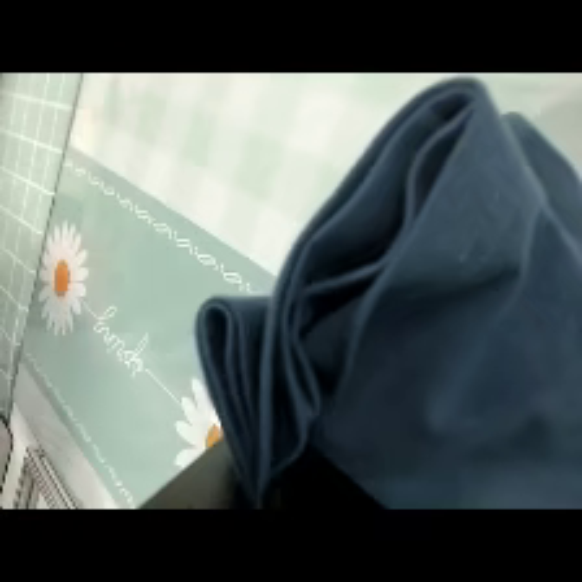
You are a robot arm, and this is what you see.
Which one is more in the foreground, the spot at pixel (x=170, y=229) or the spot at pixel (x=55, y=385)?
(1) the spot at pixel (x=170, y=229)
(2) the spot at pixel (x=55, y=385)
(1) the spot at pixel (x=170, y=229)
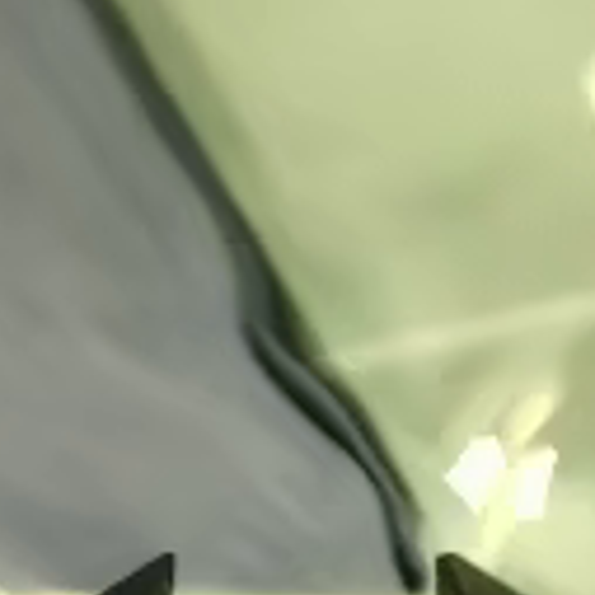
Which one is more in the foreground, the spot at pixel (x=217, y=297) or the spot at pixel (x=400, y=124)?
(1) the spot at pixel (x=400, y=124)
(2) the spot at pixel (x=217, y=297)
(1) the spot at pixel (x=400, y=124)
